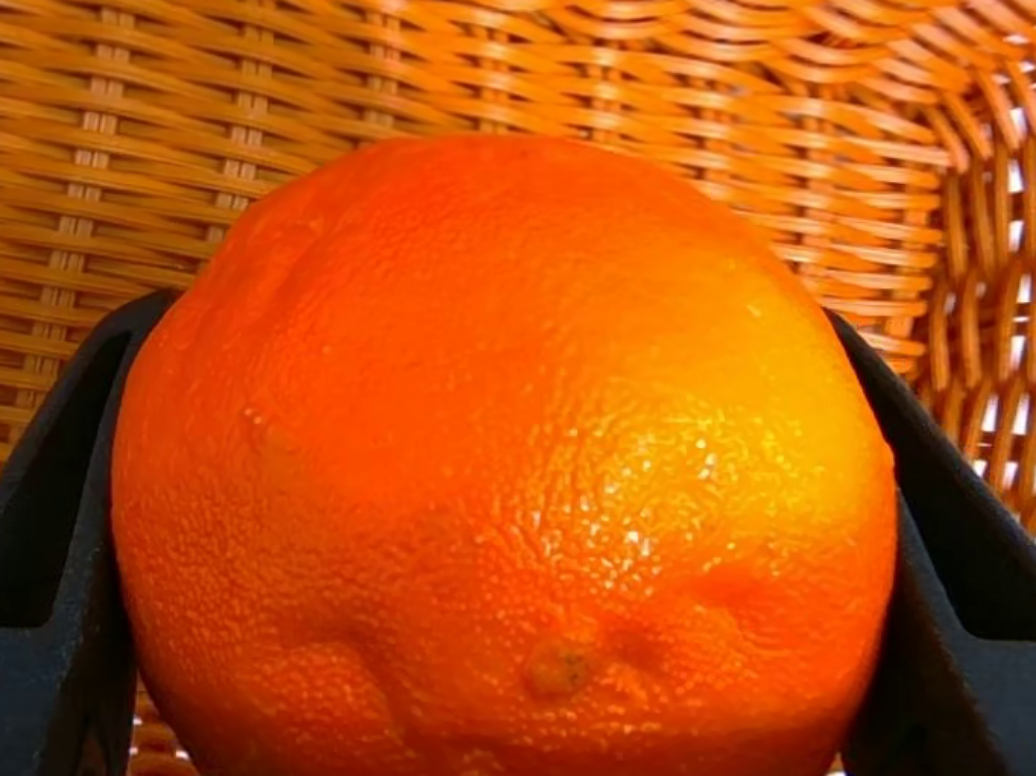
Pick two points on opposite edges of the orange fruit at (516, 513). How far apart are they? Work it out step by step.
Physical size ≈ 6.4 cm
Edge pixels: (114, 513), (895, 513)
Size in pixels = 895 - 114 = 781 px
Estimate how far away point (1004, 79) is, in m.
0.183
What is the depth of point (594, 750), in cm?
6.9
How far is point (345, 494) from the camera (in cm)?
7.0
